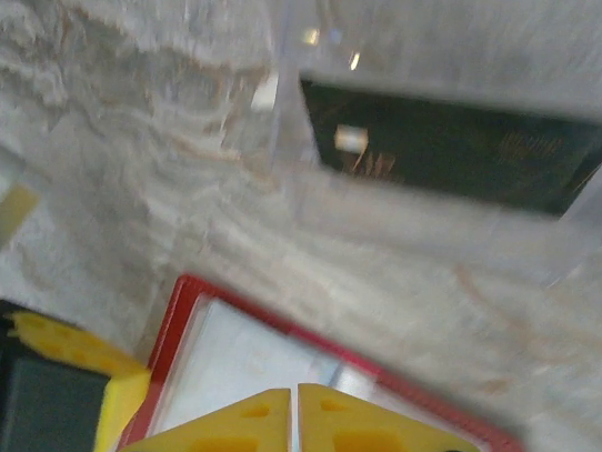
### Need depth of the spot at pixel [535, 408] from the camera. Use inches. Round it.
roughly 6 in

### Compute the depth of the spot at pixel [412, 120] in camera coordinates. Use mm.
roughly 134 mm

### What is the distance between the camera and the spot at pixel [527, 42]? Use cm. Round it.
roughly 17 cm

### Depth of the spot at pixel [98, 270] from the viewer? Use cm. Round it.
roughly 23 cm

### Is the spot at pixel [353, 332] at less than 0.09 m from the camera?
no

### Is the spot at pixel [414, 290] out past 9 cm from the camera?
yes

